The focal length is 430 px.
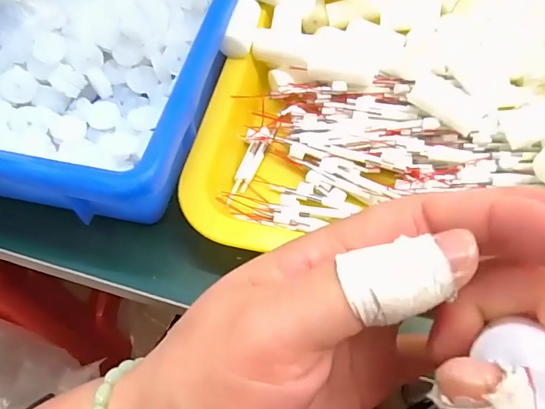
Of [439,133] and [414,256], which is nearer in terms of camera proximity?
[414,256]

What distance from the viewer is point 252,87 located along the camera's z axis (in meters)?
0.284

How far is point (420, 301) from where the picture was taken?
4.21 inches

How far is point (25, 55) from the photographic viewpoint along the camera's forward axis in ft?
0.929

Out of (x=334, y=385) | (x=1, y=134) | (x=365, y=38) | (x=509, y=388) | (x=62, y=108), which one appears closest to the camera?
(x=509, y=388)

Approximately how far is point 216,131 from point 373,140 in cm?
9.4

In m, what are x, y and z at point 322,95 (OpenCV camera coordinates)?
(0.033, -0.071, 0.276)

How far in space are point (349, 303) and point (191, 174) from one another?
14.8cm

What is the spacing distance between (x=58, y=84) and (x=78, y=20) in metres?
0.051

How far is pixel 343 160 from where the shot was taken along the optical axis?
25.9cm

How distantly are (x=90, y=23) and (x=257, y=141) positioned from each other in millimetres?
148

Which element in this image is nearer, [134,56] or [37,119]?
[37,119]

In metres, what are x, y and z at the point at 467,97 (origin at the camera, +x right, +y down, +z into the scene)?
(0.118, -0.065, 0.262)

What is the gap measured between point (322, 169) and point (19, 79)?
203 mm

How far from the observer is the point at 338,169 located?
257 mm

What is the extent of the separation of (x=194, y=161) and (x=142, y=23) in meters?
0.121

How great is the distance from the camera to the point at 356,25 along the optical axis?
312 millimetres

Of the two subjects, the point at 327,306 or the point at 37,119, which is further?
the point at 37,119

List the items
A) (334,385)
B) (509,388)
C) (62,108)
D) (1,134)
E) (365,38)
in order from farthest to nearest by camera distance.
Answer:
(365,38)
(62,108)
(1,134)
(334,385)
(509,388)

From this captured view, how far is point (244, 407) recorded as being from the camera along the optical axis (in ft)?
0.364

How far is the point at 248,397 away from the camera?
11.0 centimetres

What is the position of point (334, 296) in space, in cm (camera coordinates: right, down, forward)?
(1.6, 2.3, 10.8)

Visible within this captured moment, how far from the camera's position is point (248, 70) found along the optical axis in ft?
0.923
